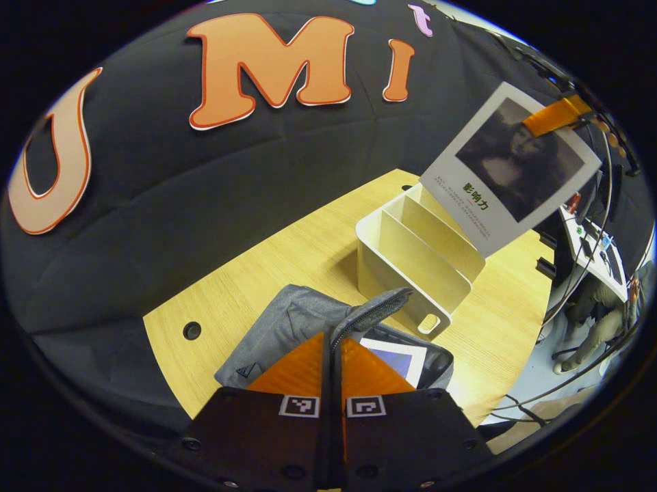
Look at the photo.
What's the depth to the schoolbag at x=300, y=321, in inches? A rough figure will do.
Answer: In camera coordinates, the schoolbag at x=300, y=321 has a depth of 16 in.
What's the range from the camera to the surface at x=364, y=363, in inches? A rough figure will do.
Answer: The z-distance from the camera to the surface at x=364, y=363 is 4 in.
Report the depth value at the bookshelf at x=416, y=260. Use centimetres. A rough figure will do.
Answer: The range from the camera to the bookshelf at x=416, y=260 is 42 cm.
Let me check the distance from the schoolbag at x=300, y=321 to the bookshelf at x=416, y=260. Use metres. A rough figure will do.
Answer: The schoolbag at x=300, y=321 and the bookshelf at x=416, y=260 sit about 0.28 m from each other.
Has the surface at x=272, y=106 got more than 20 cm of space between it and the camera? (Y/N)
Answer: Y
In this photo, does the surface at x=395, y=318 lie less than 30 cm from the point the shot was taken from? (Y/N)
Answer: N
